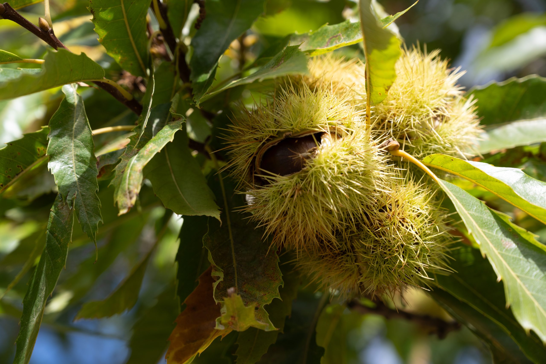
Operator: Can you measure the serrated green leaf at x=240, y=253 to the brown chestnut nut at x=290, y=154?
Robot: ~4.4 centimetres
Operator: Let me know the length of the brown chestnut nut.
Robot: ~2.9 centimetres
